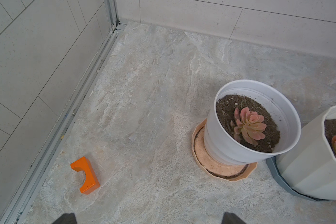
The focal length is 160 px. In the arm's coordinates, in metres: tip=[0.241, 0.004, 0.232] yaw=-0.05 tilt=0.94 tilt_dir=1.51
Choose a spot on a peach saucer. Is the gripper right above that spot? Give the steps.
Peach saucer: pixel (212, 166)
Going straight down, the gripper lands at: (148, 216)
Error right in the picture ≈ 0.133 m
Error up in the picture ≈ 0.085 m
Picture right, in the arm's axes = (cos(yaw), sin(yaw)) = (cos(-0.05), sin(-0.05)) = (0.999, -0.050)
Picture up, in the arm's axes = (-sin(yaw), cos(yaw)) = (0.050, 0.999)
Move = error right × picture right + error up × picture up = 0.133 × (0.999, -0.050) + 0.085 × (0.050, 0.999) = (0.137, 0.078) m
Target = tip + move = (0.241, 0.004) + (0.137, 0.078) = (0.378, 0.082) m
Length of the move = √(0.137² + 0.078²) = 0.158 m
Lined up (within 0.02 m)? 0.158 ≥ 0.02, so no
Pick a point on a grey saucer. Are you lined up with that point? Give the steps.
Grey saucer: pixel (280, 178)
Going straight down, the gripper lands at: (148, 216)
Error right in the picture ≈ 0.256 m
Error up in the picture ≈ 0.061 m
Picture right, in the arm's axes = (cos(yaw), sin(yaw)) = (cos(-0.05), sin(-0.05)) = (0.999, -0.050)
Picture up, in the arm's axes = (-sin(yaw), cos(yaw)) = (0.050, 0.999)
Move = error right × picture right + error up × picture up = 0.256 × (0.999, -0.050) + 0.061 × (0.050, 0.999) = (0.259, 0.048) m
Target = tip + move = (0.241, 0.004) + (0.259, 0.048) = (0.500, 0.052) m
Length of the move = √(0.259² + 0.048²) = 0.263 m
Lined up (within 0.02 m)? 0.263 ≥ 0.02, so no
